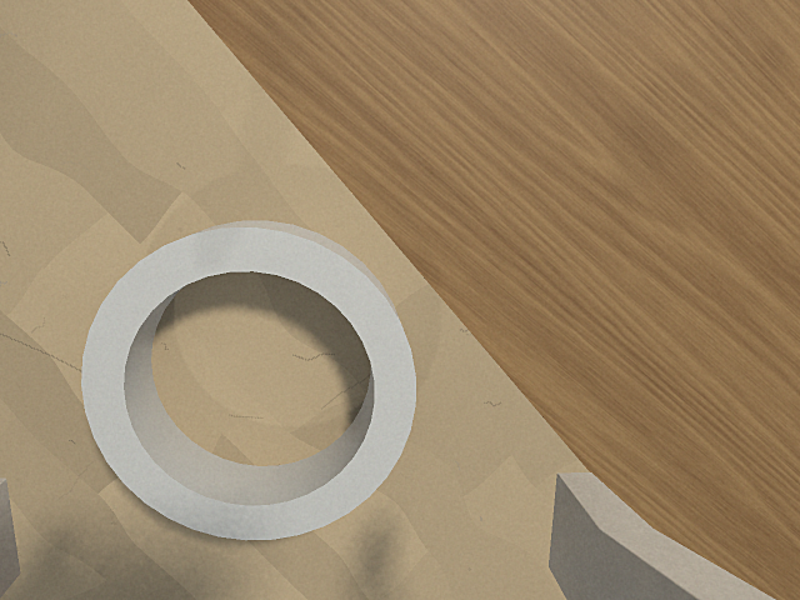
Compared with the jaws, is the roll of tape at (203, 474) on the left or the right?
left
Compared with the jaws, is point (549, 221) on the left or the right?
right
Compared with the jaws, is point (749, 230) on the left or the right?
right
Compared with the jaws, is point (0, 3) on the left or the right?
left
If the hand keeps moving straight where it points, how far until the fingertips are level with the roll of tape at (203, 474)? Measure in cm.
about 7.5 centimetres
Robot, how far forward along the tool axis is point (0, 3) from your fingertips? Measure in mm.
about 88 millimetres
